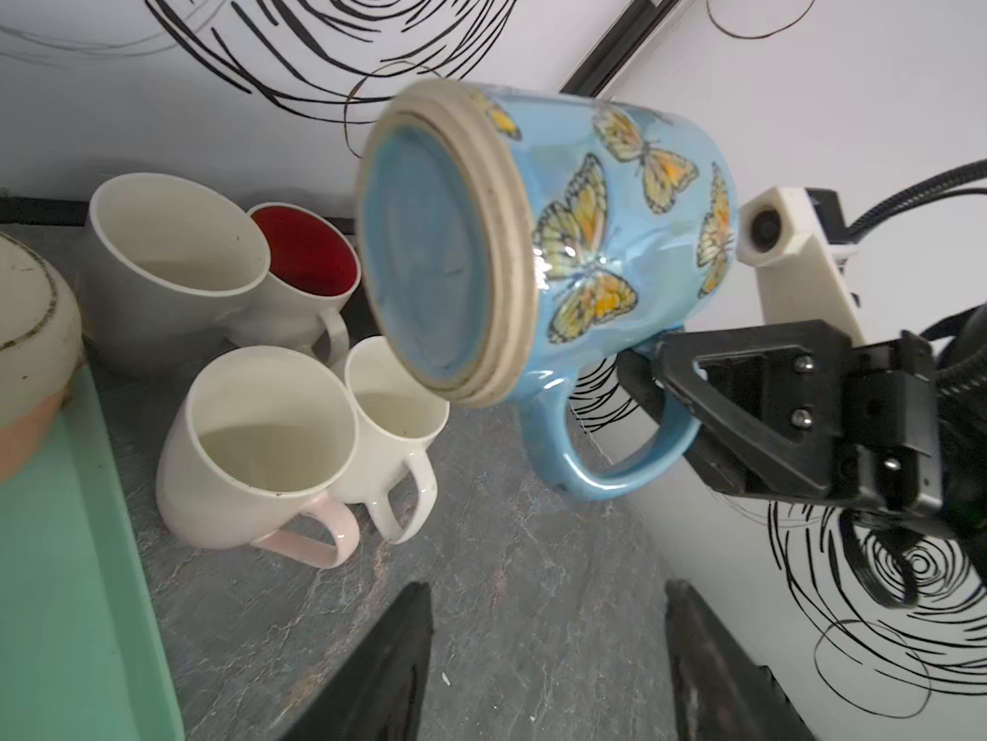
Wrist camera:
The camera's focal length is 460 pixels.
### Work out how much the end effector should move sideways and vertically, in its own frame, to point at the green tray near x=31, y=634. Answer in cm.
23.1 cm left, 11.3 cm down

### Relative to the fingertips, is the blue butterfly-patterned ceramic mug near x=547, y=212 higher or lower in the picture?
Higher

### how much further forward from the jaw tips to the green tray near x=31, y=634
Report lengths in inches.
Roughly 2.5 in

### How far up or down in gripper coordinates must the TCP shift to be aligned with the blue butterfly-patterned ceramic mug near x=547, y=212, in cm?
6.6 cm up

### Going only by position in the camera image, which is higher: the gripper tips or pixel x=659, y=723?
The gripper tips

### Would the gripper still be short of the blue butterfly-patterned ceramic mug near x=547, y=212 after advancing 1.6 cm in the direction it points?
Yes

